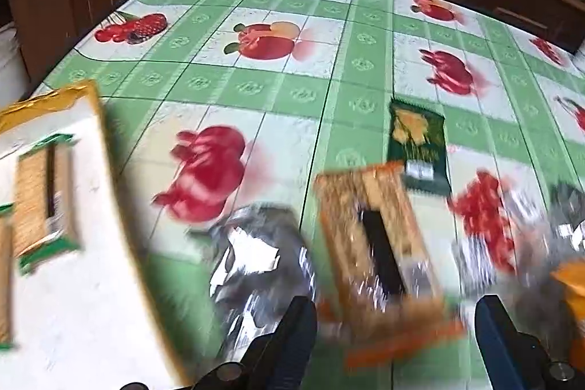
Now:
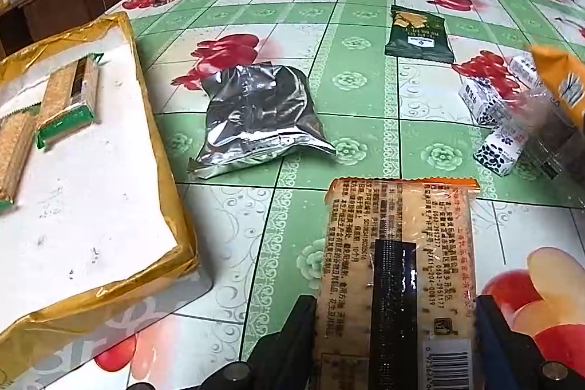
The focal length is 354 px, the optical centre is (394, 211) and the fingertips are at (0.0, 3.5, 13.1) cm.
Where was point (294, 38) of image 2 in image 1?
[284, 144]
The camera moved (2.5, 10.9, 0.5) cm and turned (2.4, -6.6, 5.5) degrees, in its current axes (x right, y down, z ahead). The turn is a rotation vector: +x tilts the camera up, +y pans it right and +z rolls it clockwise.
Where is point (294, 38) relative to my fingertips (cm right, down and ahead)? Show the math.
Same point in image 1: (284, 144)
Lens distortion: too large to triangulate
Depth ≈ 25.7 cm
Right of the camera ≈ -8.2 cm
Down from the camera ≈ -14.1 cm
Offset = (right, down, depth) − fingertips = (-8.2, -14.1, 25.7) − (0.0, 3.5, 13.1) = (-8.2, -17.6, 12.6) cm
Between the fingers? no
